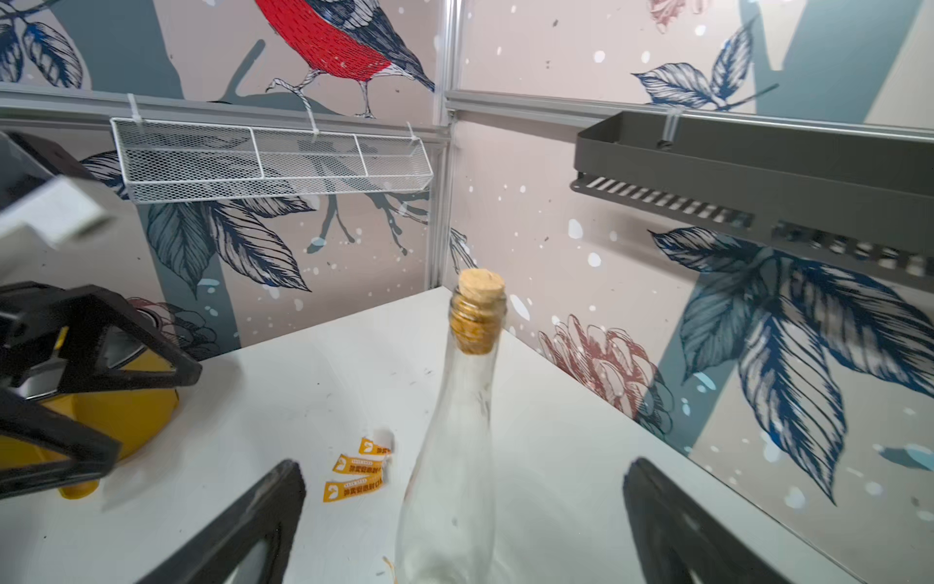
<question>What's the minimum gripper opening that fits around the rough cork stopper near x=478, y=302? I need it in metres. Leave out the unit.</question>
<answer>0.026</answer>
<question>Measure the rough cork stopper near x=478, y=302 for me, longest side. I need it in metres. Leave out the unit.</question>
<answer>0.040</answer>
<question>From this vantage point, how far off is the rough cork stopper near x=478, y=302? I need it in metres. Leave out the unit.</question>
<answer>0.153</answer>
